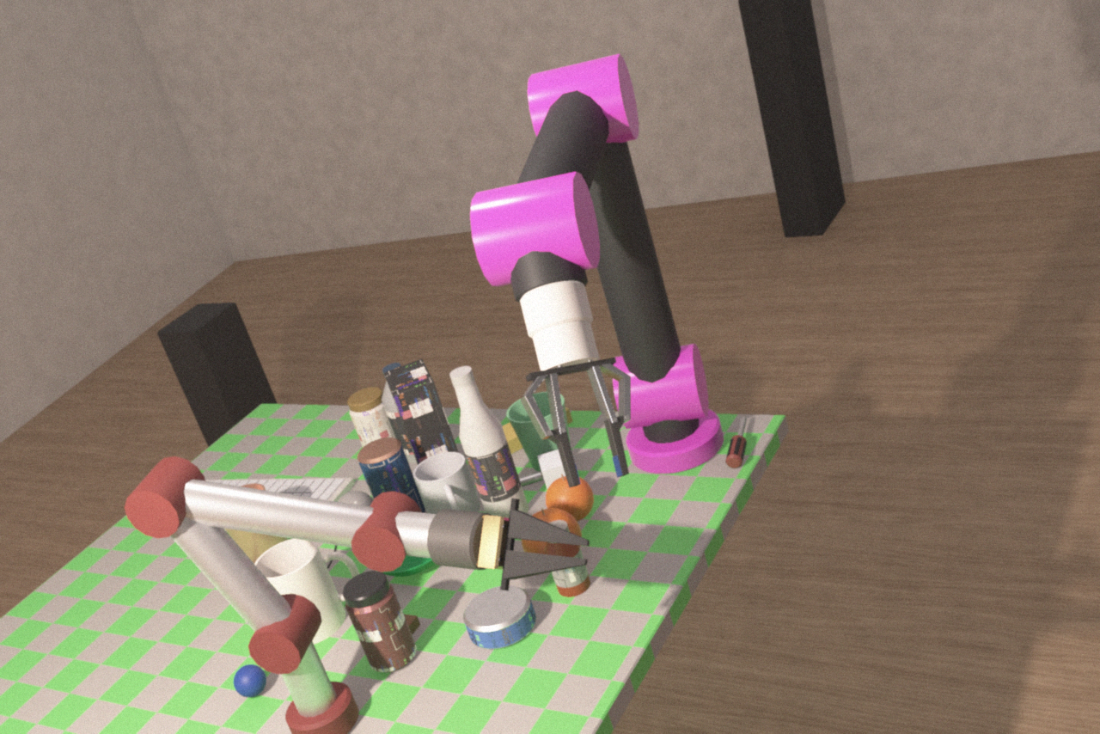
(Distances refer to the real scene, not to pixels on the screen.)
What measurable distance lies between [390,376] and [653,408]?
406 millimetres

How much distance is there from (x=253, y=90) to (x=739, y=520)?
10.950 ft

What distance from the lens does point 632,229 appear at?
1.564 m

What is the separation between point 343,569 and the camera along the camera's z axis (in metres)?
1.715

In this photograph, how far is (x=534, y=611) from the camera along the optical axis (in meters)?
1.486

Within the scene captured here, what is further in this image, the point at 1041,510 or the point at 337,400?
the point at 337,400

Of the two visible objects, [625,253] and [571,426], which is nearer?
[625,253]

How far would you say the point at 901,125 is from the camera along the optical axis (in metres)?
4.360

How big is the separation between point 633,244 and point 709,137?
3.180 metres

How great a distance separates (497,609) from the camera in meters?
1.474

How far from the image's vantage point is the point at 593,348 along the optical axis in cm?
128.5

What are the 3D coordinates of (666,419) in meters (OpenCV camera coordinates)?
(0.161, 0.073, 1.696)

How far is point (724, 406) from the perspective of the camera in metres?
3.304

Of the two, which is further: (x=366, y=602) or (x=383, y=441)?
(x=383, y=441)

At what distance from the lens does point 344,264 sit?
527.9 cm

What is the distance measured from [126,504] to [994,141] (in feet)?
12.210

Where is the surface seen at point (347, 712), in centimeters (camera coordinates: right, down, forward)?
(-23.1, 39.4, 139.4)
